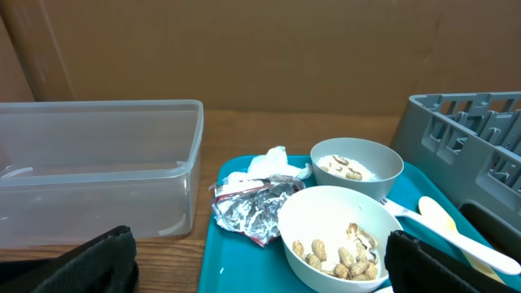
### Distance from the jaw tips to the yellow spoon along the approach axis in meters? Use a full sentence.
Looking down the gripper's axis, the fingertips are behind the yellow spoon by 0.188 m.

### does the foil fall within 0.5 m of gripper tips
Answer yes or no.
yes

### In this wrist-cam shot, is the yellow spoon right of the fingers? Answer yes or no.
yes

